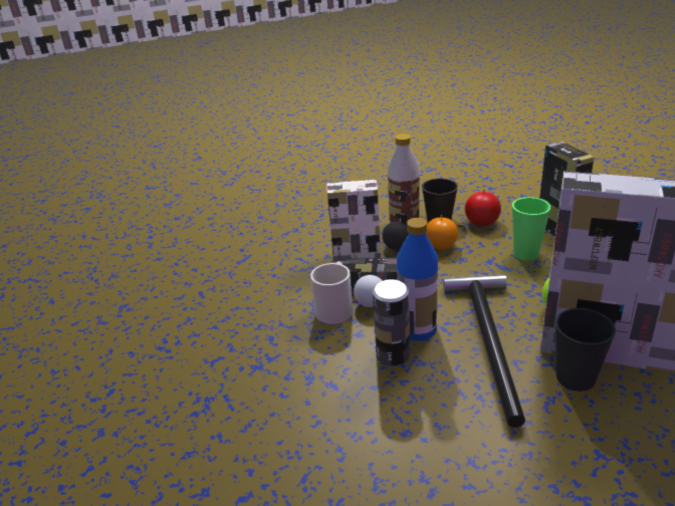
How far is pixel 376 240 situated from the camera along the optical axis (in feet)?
3.888

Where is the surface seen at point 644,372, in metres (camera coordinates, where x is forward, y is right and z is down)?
(0.903, 0.457, 0.179)

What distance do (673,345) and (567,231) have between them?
0.783 ft

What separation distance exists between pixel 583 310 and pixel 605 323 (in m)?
0.035

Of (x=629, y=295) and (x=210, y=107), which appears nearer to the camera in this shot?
(x=629, y=295)

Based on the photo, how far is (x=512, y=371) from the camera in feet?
3.040

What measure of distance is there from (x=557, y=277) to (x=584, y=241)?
70 millimetres

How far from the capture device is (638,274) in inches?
32.80

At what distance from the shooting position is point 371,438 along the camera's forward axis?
84.2 centimetres

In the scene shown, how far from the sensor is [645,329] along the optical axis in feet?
2.869

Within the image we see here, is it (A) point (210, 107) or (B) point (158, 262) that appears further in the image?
(A) point (210, 107)

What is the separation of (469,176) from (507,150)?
0.191 meters

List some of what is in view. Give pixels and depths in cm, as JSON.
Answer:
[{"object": "mug", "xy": [331, 296], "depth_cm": 102.6}, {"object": "can", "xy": [392, 322], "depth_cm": 90.4}, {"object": "hammer", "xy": [491, 338], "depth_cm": 95.6}]

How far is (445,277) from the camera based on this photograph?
3.767 feet

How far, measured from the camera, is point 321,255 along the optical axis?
124.5 centimetres

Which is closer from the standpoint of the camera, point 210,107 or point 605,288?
point 605,288

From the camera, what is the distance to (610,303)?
2.859 feet

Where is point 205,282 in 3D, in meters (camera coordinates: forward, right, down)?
(1.194, -0.254, 0.057)
